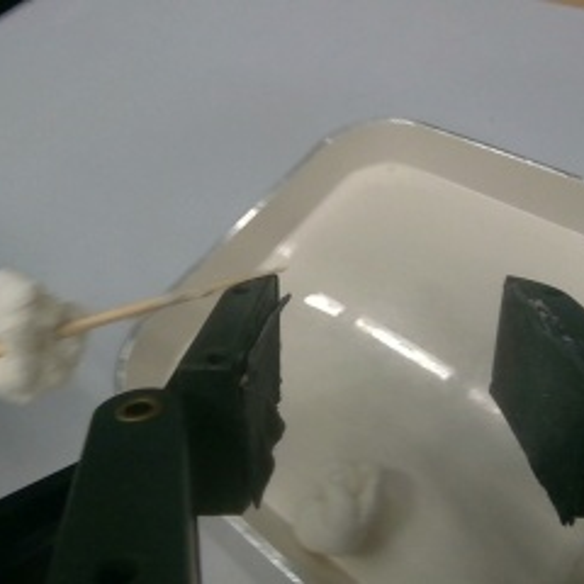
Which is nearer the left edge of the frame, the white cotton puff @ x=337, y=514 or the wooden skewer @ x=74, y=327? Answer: the wooden skewer
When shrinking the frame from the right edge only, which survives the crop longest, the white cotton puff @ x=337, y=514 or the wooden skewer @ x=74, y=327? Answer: the wooden skewer
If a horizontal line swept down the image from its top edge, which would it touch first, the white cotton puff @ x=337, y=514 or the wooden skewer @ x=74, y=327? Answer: the wooden skewer
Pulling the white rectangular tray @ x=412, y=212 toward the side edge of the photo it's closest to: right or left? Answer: right
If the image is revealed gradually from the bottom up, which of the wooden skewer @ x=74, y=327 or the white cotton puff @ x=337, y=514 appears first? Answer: the white cotton puff
